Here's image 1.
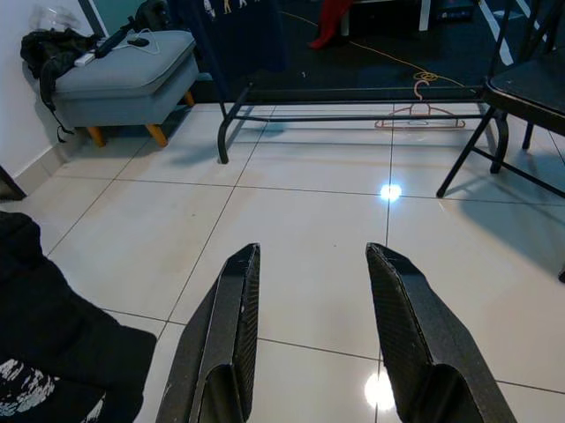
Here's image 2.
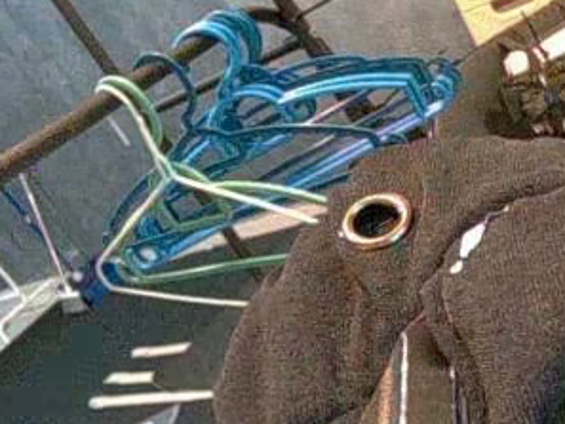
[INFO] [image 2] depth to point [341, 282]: 11.9 centimetres
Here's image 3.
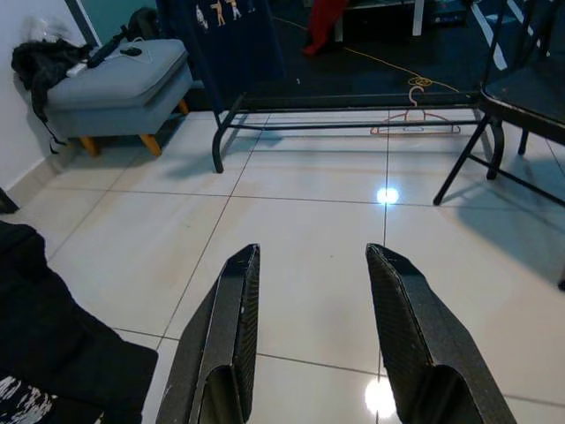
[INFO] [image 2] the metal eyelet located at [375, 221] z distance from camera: 11.9 centimetres
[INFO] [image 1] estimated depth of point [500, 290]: 87.3 centimetres
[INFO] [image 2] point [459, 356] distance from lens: 8.0 centimetres
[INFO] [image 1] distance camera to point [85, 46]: 144.1 centimetres
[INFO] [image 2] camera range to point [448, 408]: 7.6 centimetres
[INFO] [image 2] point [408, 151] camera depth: 12.4 centimetres
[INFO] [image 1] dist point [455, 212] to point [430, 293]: 108.4 centimetres
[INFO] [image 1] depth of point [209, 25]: 107.7 centimetres
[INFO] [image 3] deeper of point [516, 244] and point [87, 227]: point [87, 227]
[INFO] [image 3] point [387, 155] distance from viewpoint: 130.2 centimetres
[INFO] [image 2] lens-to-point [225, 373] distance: 13.2 centimetres
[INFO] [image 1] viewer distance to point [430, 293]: 8.4 centimetres
